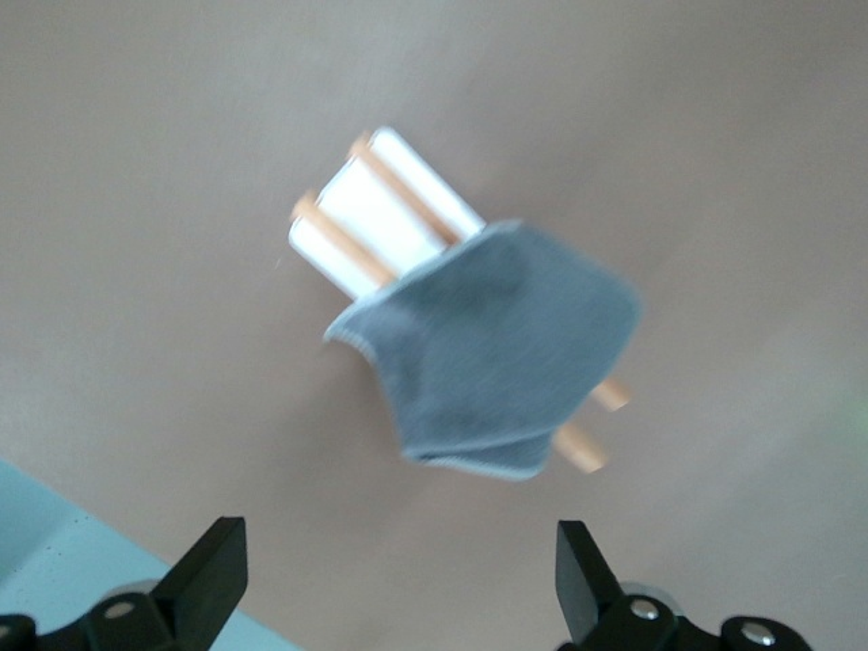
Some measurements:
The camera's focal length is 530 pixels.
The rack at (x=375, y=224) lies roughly 27 cm from the fingertips.
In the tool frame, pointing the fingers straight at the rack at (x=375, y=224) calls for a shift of 4 cm to the left and 12 cm up.
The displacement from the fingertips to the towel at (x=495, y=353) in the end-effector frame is 4 cm to the right, 4 cm up and 13 cm forward.
